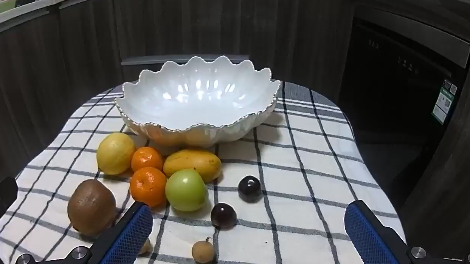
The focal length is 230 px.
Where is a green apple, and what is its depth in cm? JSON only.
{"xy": [186, 190], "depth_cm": 23.3}
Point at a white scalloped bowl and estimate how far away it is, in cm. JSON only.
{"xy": [199, 105], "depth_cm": 45.5}
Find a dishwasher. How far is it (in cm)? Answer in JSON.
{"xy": [407, 71], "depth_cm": 46.2}
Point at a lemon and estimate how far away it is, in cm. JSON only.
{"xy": [115, 153], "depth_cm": 27.1}
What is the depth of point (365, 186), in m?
0.290
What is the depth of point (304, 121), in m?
0.424
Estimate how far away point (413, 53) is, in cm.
43.0
